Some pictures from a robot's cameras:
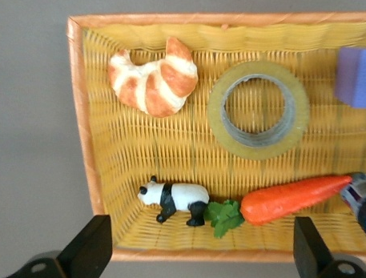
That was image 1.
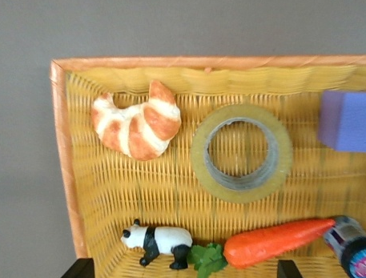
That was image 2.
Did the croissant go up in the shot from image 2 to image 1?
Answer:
Yes
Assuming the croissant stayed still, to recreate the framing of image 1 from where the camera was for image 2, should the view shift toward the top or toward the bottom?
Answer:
Toward the bottom
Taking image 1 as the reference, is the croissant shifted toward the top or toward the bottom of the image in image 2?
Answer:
Toward the bottom
